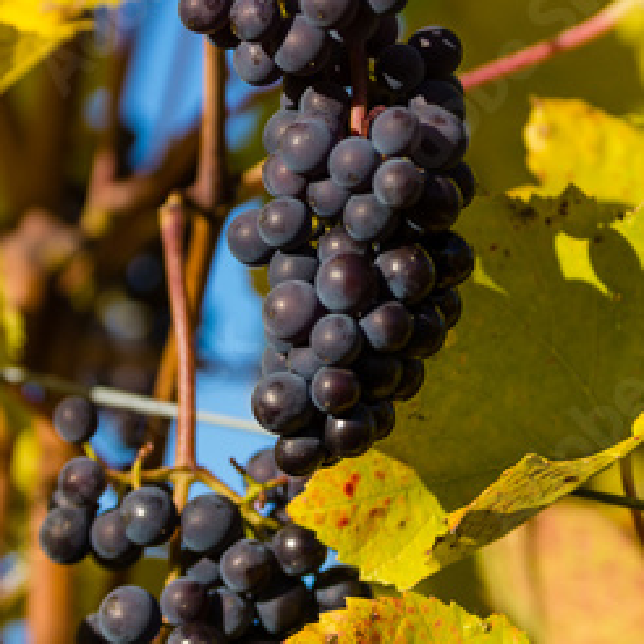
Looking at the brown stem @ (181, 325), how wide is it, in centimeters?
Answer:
0.5 centimeters.
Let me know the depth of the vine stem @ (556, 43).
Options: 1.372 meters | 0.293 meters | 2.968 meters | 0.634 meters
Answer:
0.634 meters
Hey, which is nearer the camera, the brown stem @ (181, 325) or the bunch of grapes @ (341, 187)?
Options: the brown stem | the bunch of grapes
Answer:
the bunch of grapes
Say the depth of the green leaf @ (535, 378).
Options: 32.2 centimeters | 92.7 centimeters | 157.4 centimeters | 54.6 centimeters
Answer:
54.6 centimeters
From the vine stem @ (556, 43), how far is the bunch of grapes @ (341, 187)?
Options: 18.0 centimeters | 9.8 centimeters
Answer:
18.0 centimeters
